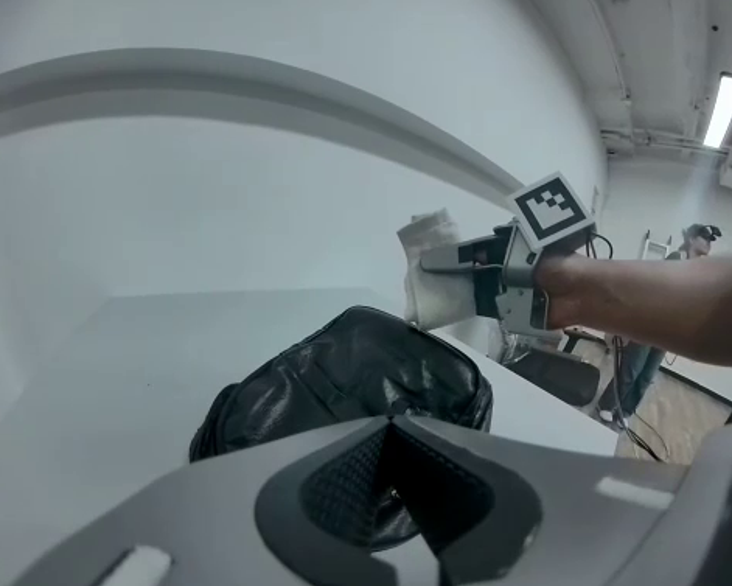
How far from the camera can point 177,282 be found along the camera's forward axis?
701mm

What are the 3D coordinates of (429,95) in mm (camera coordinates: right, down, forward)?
(229, -793, 764)

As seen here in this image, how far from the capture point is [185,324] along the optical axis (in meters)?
0.527

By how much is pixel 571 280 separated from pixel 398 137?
39.51 inches

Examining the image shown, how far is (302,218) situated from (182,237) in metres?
0.413

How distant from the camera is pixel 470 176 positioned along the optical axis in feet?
3.836

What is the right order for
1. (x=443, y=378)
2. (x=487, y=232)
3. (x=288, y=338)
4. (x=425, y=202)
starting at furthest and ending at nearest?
(x=487, y=232)
(x=425, y=202)
(x=288, y=338)
(x=443, y=378)

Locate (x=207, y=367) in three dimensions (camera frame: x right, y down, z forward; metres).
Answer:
(-0.299, 0.134, 0.390)

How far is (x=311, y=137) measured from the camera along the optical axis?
30.31 inches

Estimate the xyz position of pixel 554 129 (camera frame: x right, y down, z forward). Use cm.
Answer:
(139.6, -130.4, 127.5)

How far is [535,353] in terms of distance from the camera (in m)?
1.039

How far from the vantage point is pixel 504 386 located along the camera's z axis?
0.424 m

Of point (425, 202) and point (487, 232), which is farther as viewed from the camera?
point (487, 232)

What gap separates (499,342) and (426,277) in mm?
1199

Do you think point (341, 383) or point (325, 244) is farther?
point (325, 244)

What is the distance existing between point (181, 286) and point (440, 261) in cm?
84.5

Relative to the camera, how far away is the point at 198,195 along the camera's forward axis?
66.1 cm

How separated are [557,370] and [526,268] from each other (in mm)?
1133

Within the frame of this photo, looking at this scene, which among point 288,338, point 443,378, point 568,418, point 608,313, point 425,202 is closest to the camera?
point 608,313

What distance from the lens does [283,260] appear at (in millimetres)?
863

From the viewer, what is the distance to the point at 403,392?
0.791 ft

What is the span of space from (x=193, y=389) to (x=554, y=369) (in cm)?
136.0
